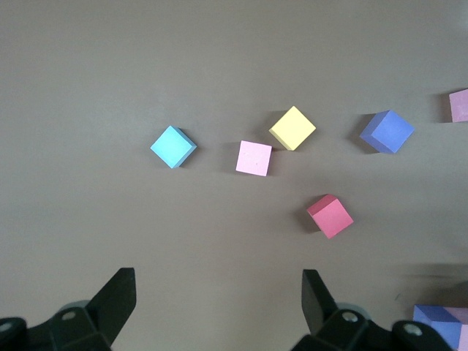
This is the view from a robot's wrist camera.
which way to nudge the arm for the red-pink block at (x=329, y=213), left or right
The answer is right.
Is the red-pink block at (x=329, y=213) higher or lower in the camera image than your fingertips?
In the camera image, the red-pink block at (x=329, y=213) appears higher than the fingertips.
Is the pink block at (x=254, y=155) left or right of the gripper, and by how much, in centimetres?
About 4.4 cm right, I think.
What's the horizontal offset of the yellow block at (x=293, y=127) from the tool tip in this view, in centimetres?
Looks like 11.9 cm right.
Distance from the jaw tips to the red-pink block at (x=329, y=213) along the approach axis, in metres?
I'd say 0.394 m.
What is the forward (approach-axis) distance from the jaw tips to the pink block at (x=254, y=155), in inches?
15.5 in.
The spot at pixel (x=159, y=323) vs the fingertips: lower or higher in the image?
The spot at pixel (x=159, y=323) is lower in the image.
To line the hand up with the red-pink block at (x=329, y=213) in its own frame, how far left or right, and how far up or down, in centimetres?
The gripper should go 19.4 cm right and 4.2 cm down.
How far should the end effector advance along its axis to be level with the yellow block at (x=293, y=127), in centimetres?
38.8 cm from the fingertips.
